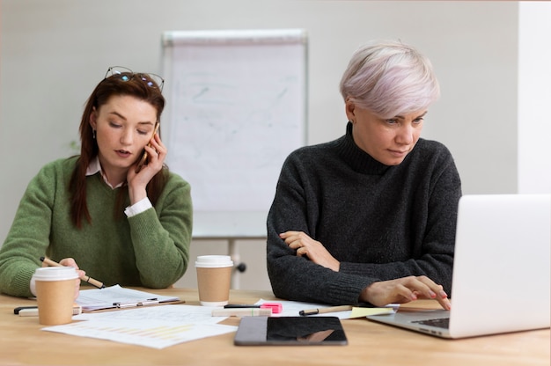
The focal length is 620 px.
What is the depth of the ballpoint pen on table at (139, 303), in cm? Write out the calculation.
Edges: (112, 306), (158, 301)
Actual size across the line of sight ~ 10.0 cm
Size in pixels = sqrt((158 - 112)**2 + (306 - 301)**2) = 46 px
Depth = focal length * actual size / size in pixels = 620 * 10.0 / 46 = 134.8 cm
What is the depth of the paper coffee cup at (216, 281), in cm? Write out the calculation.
Edges: (214, 255), (214, 306)
Actual size across the line of sight ~ 11.3 cm
Size in pixels = 306 - 255 = 51 px
Depth = focal length * actual size / size in pixels = 620 * 11.3 / 51 = 137.4 cm
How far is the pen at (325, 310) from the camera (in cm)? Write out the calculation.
Edges: (298, 313), (352, 307)
Actual size across the line of sight ~ 10.9 cm
Size in pixels = sqrt((352 - 298)**2 + (313 - 307)**2) = 54 px
Depth = focal length * actual size / size in pixels = 620 * 10.9 / 54 = 125.1 cm
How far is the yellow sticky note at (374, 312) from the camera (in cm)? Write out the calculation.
Edges: (350, 313), (393, 312)
Actual size across the line of sight ~ 8.4 cm
Size in pixels = sqrt((393 - 350)**2 + (313 - 312)**2) = 43 px
Depth = focal length * actual size / size in pixels = 620 * 8.4 / 43 = 121.1 cm
